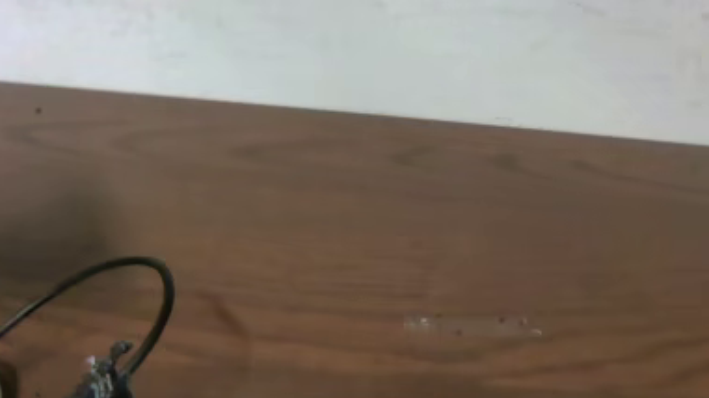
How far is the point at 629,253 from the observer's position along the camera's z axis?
41.3cm

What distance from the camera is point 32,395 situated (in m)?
0.307

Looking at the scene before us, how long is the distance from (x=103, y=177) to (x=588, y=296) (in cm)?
36.9

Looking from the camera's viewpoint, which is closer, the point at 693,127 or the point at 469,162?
the point at 469,162

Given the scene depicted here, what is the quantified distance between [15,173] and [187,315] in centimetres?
22.5

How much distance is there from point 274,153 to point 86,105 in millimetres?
204

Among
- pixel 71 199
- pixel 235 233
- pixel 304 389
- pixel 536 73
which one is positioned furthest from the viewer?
pixel 536 73

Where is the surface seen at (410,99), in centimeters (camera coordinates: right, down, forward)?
(5.8, -9.9, 60.5)

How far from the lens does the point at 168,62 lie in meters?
0.612

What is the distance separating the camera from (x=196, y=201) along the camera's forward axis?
1.516 ft

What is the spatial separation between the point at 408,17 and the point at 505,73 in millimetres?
109

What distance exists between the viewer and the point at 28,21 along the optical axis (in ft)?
1.994

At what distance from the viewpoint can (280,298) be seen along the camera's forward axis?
369 mm

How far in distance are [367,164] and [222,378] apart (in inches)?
9.82

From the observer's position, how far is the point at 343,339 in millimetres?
340

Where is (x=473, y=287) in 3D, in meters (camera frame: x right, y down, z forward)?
(0.077, 0.056, 0.379)

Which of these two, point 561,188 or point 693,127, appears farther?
point 693,127

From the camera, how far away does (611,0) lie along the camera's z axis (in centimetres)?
53.9

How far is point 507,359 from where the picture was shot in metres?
0.326

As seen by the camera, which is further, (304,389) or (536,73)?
(536,73)

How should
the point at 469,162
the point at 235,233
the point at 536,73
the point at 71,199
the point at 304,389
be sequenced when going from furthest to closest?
the point at 536,73 > the point at 469,162 > the point at 71,199 > the point at 235,233 > the point at 304,389

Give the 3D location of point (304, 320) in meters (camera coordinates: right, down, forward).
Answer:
(-0.028, 0.070, 0.353)
